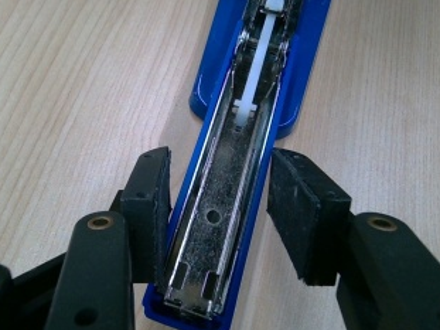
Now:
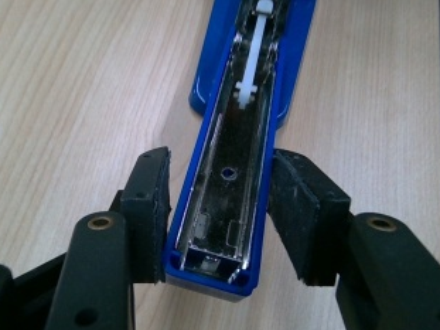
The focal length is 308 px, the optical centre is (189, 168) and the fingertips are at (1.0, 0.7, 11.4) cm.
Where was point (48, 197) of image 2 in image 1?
[33, 205]
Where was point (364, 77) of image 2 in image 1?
[381, 81]
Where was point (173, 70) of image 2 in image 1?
[174, 68]
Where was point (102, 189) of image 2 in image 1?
[92, 197]
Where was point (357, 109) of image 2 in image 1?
[373, 117]
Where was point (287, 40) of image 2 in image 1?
[299, 40]
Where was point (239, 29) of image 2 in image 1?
[247, 24]
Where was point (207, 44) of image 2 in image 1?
[210, 43]
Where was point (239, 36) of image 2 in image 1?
[246, 32]
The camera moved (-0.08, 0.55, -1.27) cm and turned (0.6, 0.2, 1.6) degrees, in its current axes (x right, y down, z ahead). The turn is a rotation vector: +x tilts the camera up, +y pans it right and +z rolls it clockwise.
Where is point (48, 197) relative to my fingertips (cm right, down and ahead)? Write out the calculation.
Same point in image 1: (33, 205)
Lens distortion: small
With the camera's turn undone = (33, 205) rotated by (-0.6, -0.2, -1.6) degrees = (33, 213)
Disparity in y = 213 - 197 = 16 px
Pixels from centre = 213 - 168 = 45 px
Depth = (focal length × move down - pixels from centre × move ahead) / disparity = (308 × 0.55 - 45 × (-1.27)) / 16 = (169.4 - (-57.15)) / 16 = 226.55 / 16 = 14.2 cm
Right of the camera = (x - centre x) × depth / focal length = (48 - 189) × 14.2 / 308 = -6.5 cm
Down from the camera = (y - centre y) × depth / focal length = (197 - 168) × 14.2 / 308 = 1.3 cm
Offset = (right, down, depth) - fingertips = (-6.5, 1.3, 14.2) - (1.0, 0.7, 11.4) = (-7.5, 0.6, 2.8) cm
Between the fingers? no
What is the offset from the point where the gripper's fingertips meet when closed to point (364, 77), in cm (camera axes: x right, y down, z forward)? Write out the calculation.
Same point in image 1: (381, 81)
Lens distortion: small
With the camera's turn undone = (381, 81) rotated by (-0.6, -0.2, -1.6) degrees = (376, 79)
Disparity in x = 376 - 364 = 12 px
Pixels from centre = 376 - 189 = 187 px
Depth = (focal length × move right - pixels from centre × move ahead) / disparity = (308 × (-0.08) - 187 × (-1.27)) / 12 = (-24.64 - (-237.49)) / 12 = 212.85 / 12 = 17.7 cm
Right of the camera = (x - centre x) × depth / focal length = (364 - 189) × 17.7 / 308 = 10.1 cm
Down from the camera = (y - centre y) × depth / focal length = (77 - 168) × 17.7 / 308 = -5.2 cm
Offset = (right, down, depth) - fingertips = (10.1, -5.2, 17.7) - (1.0, 0.7, 11.4) = (9.1, -5.9, 6.3) cm
Between the fingers? no
